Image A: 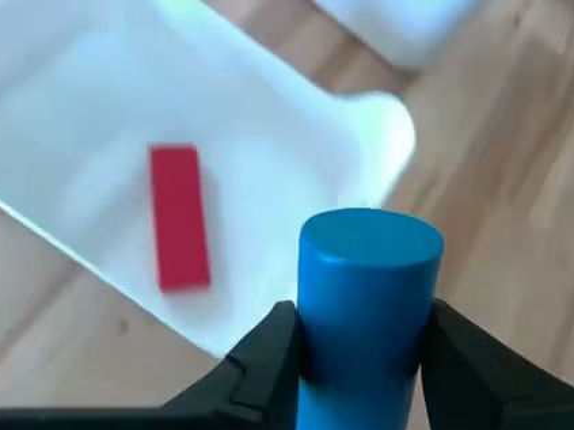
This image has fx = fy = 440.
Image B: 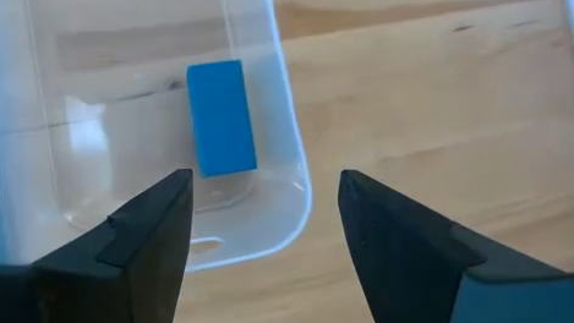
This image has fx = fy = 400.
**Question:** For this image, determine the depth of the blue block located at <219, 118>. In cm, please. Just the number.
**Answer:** 21.7

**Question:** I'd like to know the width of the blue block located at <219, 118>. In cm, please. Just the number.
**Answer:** 3.1

